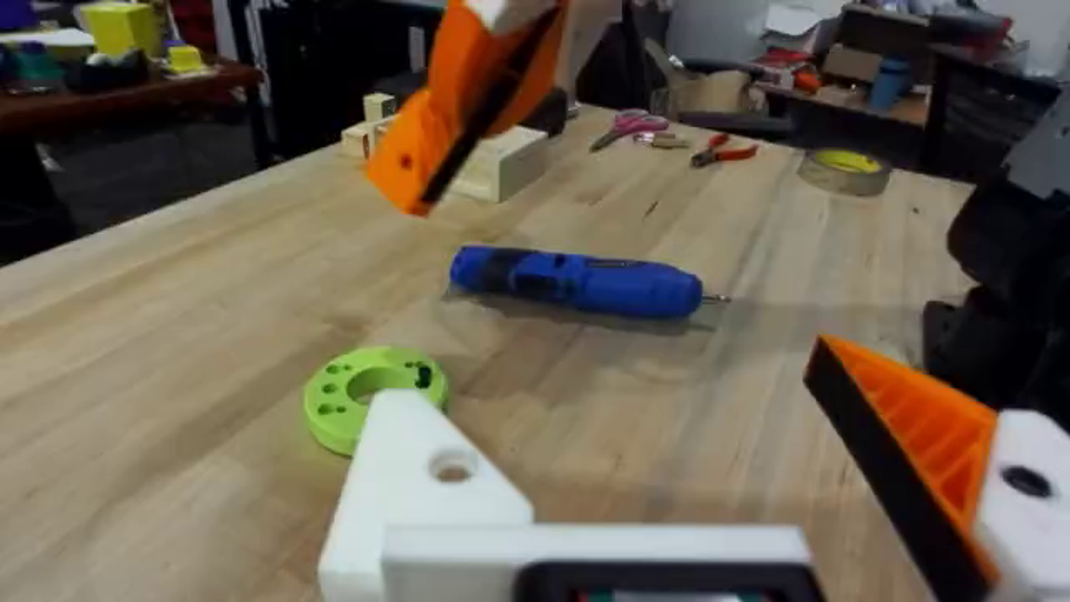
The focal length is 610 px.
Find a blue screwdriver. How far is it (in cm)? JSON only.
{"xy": [637, 290], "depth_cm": 47.6}
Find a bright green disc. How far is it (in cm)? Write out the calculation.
Position in the image: (373, 368)
Endpoints: (308, 423), (433, 363)
Apparent size = sqrt((433 - 308)**2 + (423 - 363)**2) = 139 px
Physical size ~ 8.7 cm
Distance from the camera = focal length * physical size / apparent size = 610 * 8.7 / 139 = 38.2 cm
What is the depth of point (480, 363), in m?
0.44
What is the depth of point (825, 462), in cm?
38.3
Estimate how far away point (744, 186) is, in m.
0.76
